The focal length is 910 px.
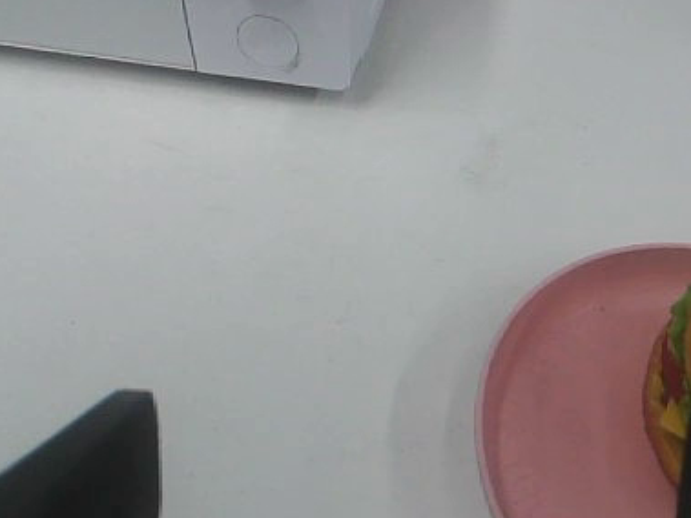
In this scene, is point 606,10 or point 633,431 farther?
point 606,10

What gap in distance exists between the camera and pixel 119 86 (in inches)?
22.03

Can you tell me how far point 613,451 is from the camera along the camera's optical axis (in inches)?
14.91

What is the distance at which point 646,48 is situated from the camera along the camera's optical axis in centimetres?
56.6

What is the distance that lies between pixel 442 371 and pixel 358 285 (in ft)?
0.211

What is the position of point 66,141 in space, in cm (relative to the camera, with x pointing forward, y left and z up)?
(52.9, 15.6, 6.7)

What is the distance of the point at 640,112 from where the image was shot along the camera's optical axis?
526 millimetres

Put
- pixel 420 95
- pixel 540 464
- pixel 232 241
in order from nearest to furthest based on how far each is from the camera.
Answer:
1. pixel 540 464
2. pixel 232 241
3. pixel 420 95

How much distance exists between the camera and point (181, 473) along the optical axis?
0.392 m

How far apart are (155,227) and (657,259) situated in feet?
0.833

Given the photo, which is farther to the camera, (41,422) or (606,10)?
(606,10)

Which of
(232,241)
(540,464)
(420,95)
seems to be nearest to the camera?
(540,464)

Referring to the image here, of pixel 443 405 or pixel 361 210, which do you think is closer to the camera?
pixel 443 405

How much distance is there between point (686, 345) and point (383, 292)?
0.156 meters

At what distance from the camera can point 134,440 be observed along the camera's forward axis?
0.109 m

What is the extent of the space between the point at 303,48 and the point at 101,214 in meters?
0.142

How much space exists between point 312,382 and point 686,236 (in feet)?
0.681

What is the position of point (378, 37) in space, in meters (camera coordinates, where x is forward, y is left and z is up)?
(0.584, -0.021, 0.143)

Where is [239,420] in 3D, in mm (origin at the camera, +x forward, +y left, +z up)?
(405, 45, -70)

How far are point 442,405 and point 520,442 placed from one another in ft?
0.128

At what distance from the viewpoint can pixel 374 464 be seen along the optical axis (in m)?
0.386

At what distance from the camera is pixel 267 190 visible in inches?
19.60

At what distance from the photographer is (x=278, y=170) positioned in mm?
507
